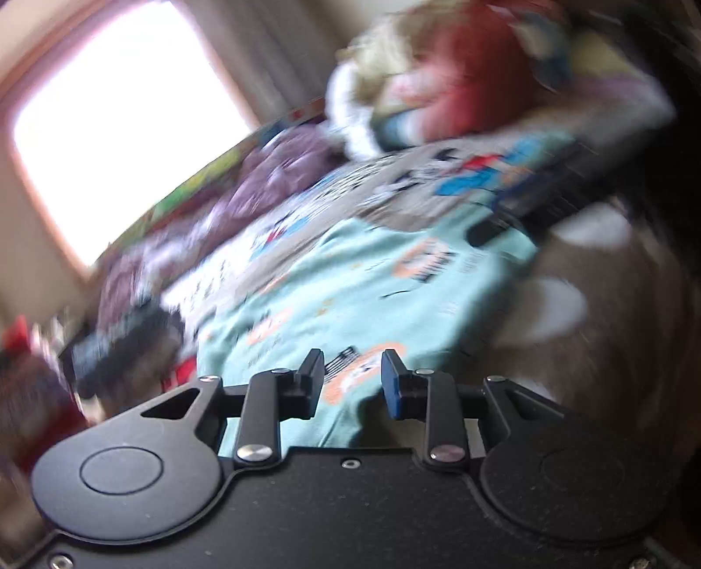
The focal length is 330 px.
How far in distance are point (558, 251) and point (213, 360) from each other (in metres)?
0.38

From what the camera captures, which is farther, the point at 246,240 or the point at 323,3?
the point at 323,3

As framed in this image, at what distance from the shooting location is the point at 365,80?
92.0cm

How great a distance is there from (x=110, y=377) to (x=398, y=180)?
2.272 feet

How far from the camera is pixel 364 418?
201 mm

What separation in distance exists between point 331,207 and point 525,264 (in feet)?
1.99

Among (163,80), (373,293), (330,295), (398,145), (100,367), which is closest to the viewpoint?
(373,293)

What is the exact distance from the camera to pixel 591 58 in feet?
1.52

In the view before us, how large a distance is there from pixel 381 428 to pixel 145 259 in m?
1.67

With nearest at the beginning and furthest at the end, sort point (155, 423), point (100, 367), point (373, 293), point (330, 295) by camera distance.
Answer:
1. point (155, 423)
2. point (373, 293)
3. point (330, 295)
4. point (100, 367)

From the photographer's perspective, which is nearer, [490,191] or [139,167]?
[490,191]

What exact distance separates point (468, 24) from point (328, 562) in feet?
3.08

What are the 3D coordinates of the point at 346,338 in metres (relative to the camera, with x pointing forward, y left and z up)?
(0.290, 0.006, -0.050)

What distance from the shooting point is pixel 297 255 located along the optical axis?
0.59 meters

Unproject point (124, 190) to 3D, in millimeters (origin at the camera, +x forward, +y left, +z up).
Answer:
(1556, 1370, 553)

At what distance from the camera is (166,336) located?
1.713 ft

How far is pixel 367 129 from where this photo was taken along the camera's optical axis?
3.356ft

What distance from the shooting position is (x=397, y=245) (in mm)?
381

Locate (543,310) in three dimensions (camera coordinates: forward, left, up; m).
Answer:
(0.204, -0.135, -0.020)

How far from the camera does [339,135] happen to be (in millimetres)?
1401

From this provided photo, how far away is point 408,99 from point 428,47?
0.618 feet

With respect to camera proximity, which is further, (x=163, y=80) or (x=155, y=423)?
(x=163, y=80)

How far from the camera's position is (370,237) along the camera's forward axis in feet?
1.40
